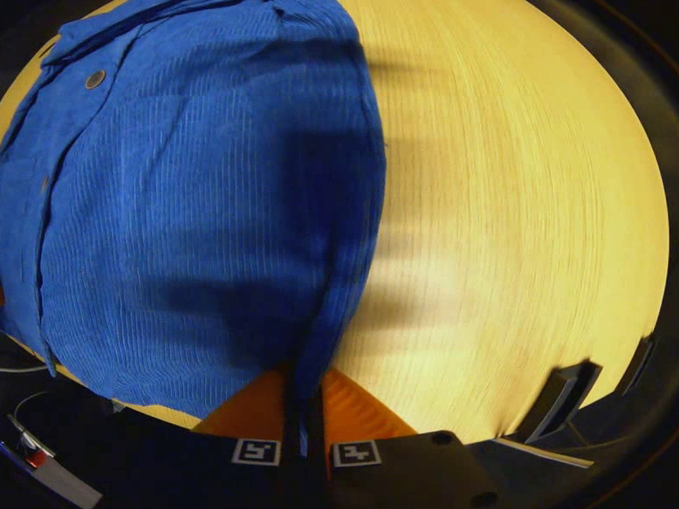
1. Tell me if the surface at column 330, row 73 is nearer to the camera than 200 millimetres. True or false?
True.
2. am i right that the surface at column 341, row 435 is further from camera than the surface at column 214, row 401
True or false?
False.
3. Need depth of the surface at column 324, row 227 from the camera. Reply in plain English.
It's 127 millimetres away.
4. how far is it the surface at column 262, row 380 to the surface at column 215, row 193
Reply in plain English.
104 millimetres or so.
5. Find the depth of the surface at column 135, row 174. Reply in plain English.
I'd say 117 millimetres.
